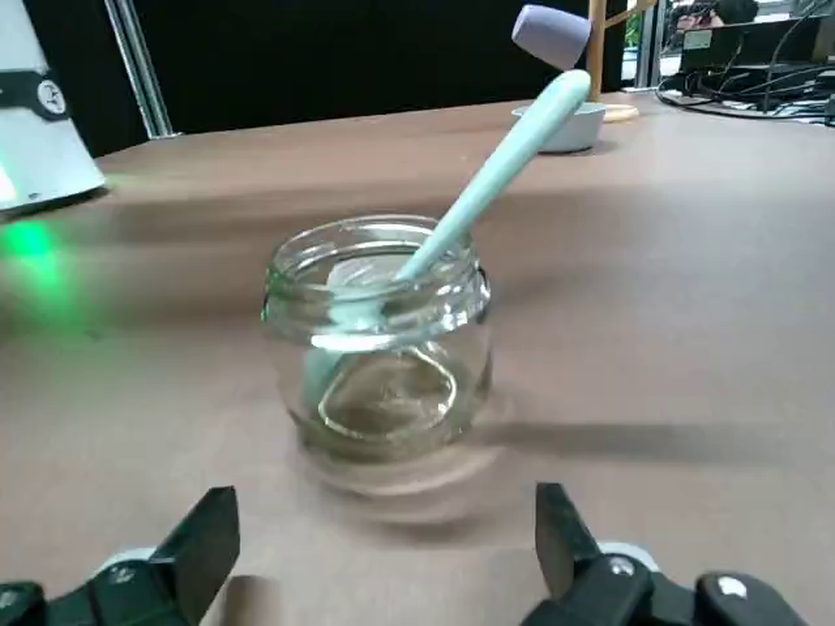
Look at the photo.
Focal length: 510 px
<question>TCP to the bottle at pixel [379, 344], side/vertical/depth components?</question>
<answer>It's 4 mm left, 45 mm up and 8 mm forward.</answer>
